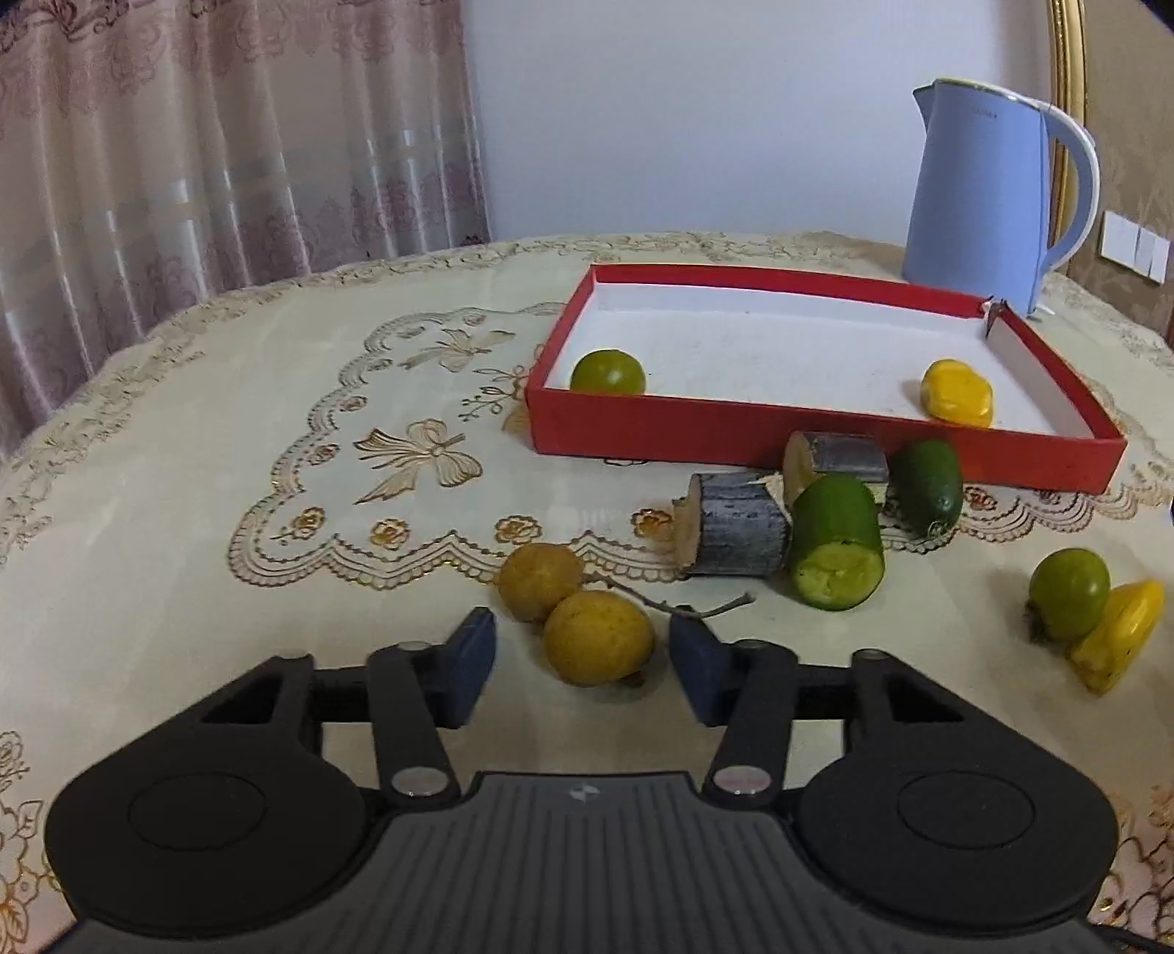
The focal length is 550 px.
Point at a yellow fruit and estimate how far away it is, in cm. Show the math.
Pixel: (596, 637)
Opposite edges: (544, 638), (654, 638)
Apparent span = 654 − 544 = 110 px
Real span ≈ 3.1 cm
Depth = focal length × real span / apparent span = 550 × 3.1 / 110 = 15.5 cm
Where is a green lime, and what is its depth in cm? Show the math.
Pixel: (601, 372)
Opposite edges: (573, 370), (643, 373)
Apparent span = √((643 − 573)² + (373 − 370)²) = 70 px
Real span ≈ 3.2 cm
Depth = focal length × real span / apparent span = 550 × 3.2 / 70 = 25.1 cm
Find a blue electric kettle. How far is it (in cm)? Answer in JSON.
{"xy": [984, 183], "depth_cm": 34.0}
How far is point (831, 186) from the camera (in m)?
0.93
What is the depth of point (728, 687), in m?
0.10
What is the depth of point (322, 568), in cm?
19.7
